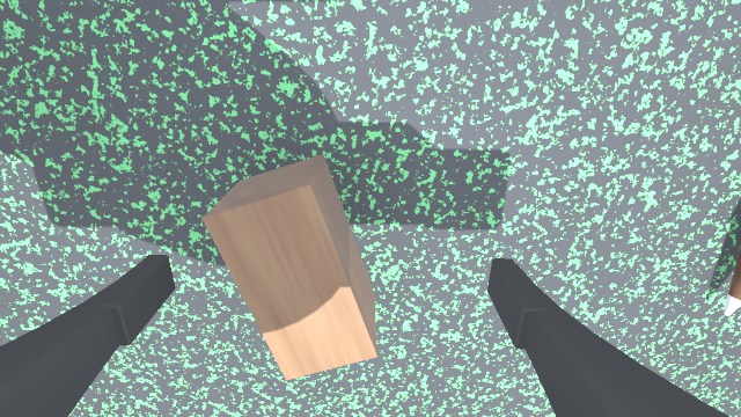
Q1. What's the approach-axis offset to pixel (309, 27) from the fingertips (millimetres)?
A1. ~36 millimetres

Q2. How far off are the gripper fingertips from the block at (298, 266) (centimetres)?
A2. ~1 centimetre

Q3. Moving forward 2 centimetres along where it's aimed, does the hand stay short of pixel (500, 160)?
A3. Yes

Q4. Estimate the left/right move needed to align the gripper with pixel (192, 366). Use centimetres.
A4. 7 centimetres left

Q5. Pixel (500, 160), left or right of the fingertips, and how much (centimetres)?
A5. 6 centimetres right

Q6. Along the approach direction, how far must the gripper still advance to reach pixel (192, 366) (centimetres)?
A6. ~3 centimetres

